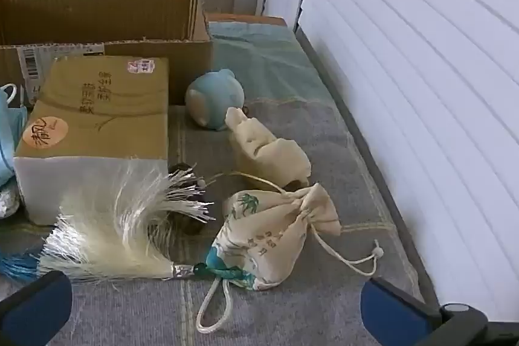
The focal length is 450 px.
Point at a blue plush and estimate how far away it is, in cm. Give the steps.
Location: (215, 99)
Edges: (194, 121), (234, 74)
Apparent size = sqrt((234 - 194)^2 + (121 - 74)^2) = 62 px
True size ≈ 5.1 cm
Depth = focal length * true size / apparent size = 450 * 5.1 / 62 = 37.0 cm
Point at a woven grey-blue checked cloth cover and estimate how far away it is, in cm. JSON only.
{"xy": [137, 340], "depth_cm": 23.5}
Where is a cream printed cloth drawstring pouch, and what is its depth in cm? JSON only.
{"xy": [270, 238], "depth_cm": 25.0}
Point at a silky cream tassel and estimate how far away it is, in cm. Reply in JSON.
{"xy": [119, 238], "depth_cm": 26.8}
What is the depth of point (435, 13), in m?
0.281
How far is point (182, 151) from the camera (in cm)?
35.7
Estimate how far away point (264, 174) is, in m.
0.311
